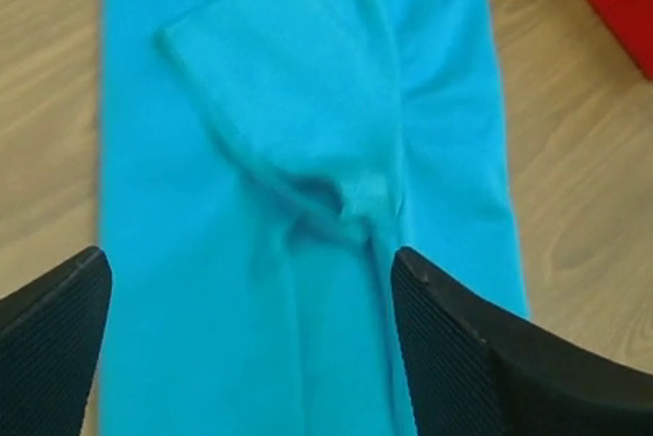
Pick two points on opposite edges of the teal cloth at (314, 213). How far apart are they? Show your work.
Physical size ≈ 23.1 cm
Endpoints: (101, 211), (512, 215)
Size in pixels = sqrt((512 - 101)^2 + (215 - 211)^2) = 411 px
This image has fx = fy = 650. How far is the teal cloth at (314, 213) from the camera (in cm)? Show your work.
Distance = focal length * physical size / size in pixels = 650 * 23.1 / 411 = 36.5 cm
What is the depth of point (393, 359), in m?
0.34
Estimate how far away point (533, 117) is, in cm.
40.5
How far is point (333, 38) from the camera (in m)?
0.37
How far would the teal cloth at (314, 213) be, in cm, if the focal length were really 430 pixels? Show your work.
Distance = focal length * physical size / size in pixels = 430 * 23.1 / 411 = 24.2 cm
